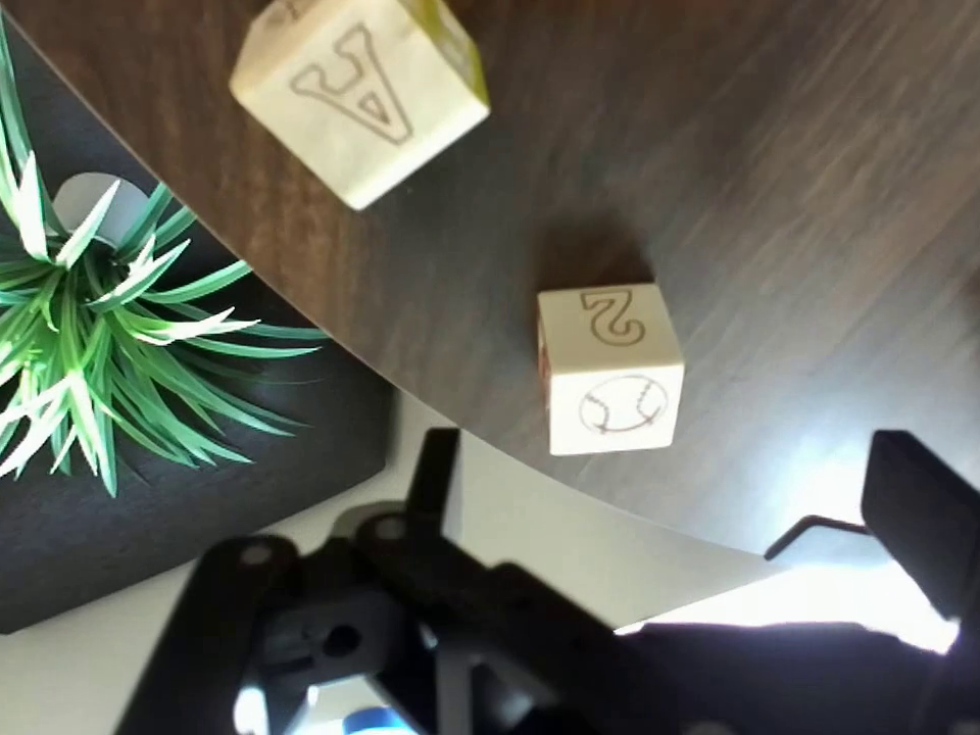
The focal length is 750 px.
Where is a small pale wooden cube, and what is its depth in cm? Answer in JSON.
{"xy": [606, 338], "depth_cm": 17.2}
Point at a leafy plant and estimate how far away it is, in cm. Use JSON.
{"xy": [102, 345], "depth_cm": 72.4}
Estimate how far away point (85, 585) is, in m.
1.054
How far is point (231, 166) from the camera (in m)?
0.157
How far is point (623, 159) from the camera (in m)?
0.164
